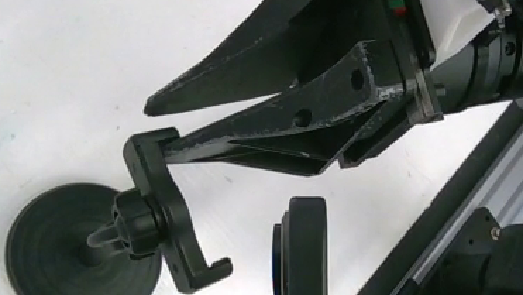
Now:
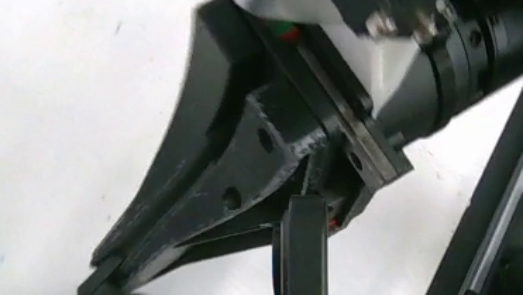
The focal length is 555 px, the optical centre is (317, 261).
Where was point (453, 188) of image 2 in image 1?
[419, 188]
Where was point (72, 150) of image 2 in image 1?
[99, 57]
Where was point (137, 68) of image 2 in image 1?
[174, 2]
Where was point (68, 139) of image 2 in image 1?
[98, 46]
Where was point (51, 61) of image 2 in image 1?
out of view
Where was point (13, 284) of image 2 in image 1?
[17, 161]
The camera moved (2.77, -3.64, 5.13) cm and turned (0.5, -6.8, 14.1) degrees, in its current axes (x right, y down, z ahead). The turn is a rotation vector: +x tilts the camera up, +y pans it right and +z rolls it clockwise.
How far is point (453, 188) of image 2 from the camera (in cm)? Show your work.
In image 1: (419, 188)
Lens distortion: small
With the camera's turn undone = (419, 188) rotated by (-0.5, 6.8, -14.1) degrees = (467, 160)
Shift in y = 160 - 188 = -28 px
Pixels from centre = 160 - 261 = -101 px
Depth = (focal length · move down - pixels from centre · move ahead) / shift = (555 · (-3.64) - (-101) · 5.13) / (-28) = (-2020.2 - (-518.13)) / (-28) = -1502.07 / (-28) = 53.6 cm
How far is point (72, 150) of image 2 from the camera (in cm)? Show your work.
In image 1: (99, 57)
Lens distortion: small
With the camera's turn undone = (99, 57) rotated by (-0.5, 6.8, -14.1) degrees = (132, 120)
Shift in x = 132 - 72 = 60 px
Pixels from centre = 132 - 317 = -185 px
Depth = (focal length · move right - pixels from centre · move ahead) / shift = (555 · 2.77 - (-185) · 5.13) / 60 = (1537.35 - (-949.05)) / 60 = 2486.4 / 60 = 41.4 cm
